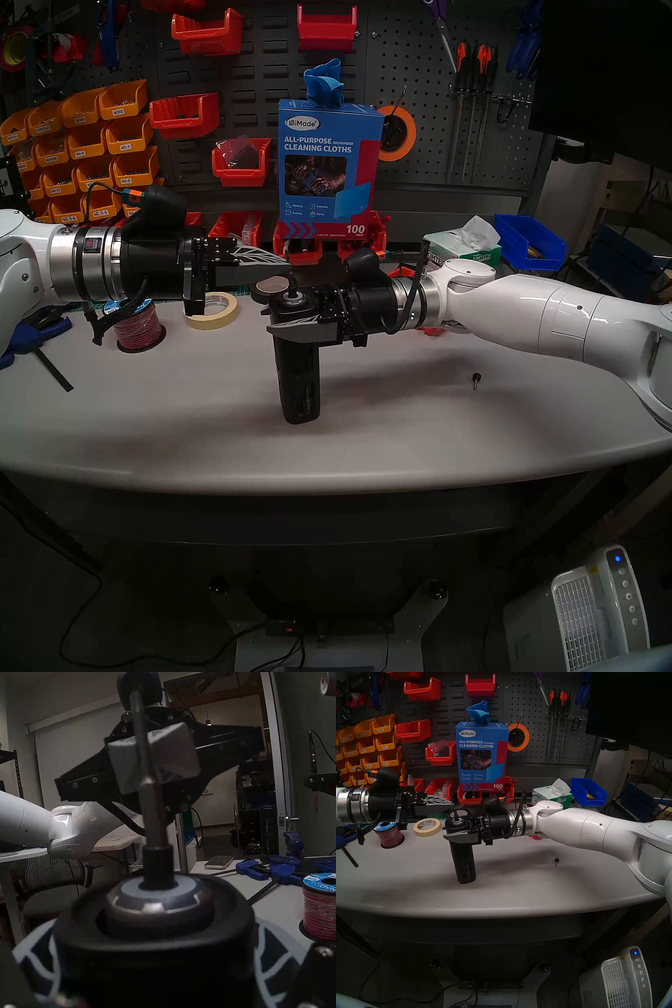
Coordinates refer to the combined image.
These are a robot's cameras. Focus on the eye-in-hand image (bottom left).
Depth of the spot at pixel 224,839 from the viewer? No need to be exact. 4.5 m
how much further is the spot at pixel 20,771 than the spot at pixel 311,785 from the cam
No need to be exact. 2.0 m
Give the range difference of the spot at pixel 87,735 relative to the spot at pixel 299,884. No need to be exact. 2.1 m
Please report the distance between the lens and the spot at pixel 273,818. No need to be exact. 0.8 m
Say whether the spot at pixel 77,763 is located less than 5 m from the camera that shot this. yes
What's the 3D distance the spot at pixel 224,839 to the spot at pixel 311,785? No need to be exact. 3.9 m
